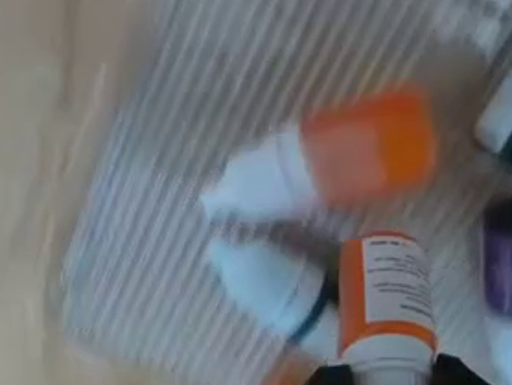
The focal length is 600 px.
**In a pixel editor, which arrow, left or right, would you hold to drag a marker placed on the orange bottle near (347,157) over to the white cap near (264,190)?**
left

**For the white cap near (264,190) to have a larger x coordinate than the orange bottle near (347,157), which way must the x-axis increase across the image: left or right?**
left

